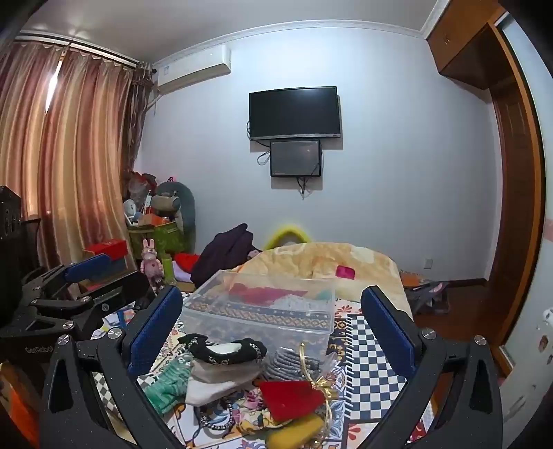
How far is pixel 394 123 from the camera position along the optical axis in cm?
136.2

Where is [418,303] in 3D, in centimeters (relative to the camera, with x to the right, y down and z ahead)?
(106.9, 54.1, 120.3)

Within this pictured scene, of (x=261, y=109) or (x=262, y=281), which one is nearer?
(x=262, y=281)

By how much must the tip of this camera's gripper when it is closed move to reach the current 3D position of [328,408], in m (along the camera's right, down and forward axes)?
(0.064, 0.165, 0.041)

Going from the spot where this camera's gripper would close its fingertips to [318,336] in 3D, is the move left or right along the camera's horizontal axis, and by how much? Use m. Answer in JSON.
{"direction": "right", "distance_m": 0.067}

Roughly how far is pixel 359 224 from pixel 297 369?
1552 mm

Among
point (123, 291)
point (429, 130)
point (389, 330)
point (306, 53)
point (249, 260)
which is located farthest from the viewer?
point (306, 53)

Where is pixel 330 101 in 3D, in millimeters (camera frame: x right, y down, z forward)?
(472, -987, 1399)

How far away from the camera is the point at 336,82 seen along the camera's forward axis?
55.36 inches

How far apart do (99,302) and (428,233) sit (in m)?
2.005

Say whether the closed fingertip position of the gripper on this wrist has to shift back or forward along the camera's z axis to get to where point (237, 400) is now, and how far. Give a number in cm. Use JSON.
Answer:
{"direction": "forward", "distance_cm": 7.9}

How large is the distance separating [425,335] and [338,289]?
27.05 inches

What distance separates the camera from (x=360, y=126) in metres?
1.447

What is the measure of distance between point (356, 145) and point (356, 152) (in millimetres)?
54

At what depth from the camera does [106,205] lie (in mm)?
1501

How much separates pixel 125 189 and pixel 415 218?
2.722 metres

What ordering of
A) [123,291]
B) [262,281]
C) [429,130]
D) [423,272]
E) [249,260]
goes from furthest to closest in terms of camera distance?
1. [423,272]
2. [429,130]
3. [249,260]
4. [262,281]
5. [123,291]

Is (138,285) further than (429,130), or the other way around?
(429,130)

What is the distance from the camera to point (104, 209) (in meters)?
1.482

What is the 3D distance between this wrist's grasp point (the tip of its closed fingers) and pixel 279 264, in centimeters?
84.6

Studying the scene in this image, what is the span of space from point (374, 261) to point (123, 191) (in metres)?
2.223

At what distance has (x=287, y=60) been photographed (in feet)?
4.759

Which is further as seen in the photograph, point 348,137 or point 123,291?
point 348,137

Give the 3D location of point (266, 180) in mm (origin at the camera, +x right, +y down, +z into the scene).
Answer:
(-28, -403, 1737)

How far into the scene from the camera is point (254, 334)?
0.299 metres

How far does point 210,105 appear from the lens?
1.711 meters

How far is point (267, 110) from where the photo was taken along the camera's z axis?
1535mm
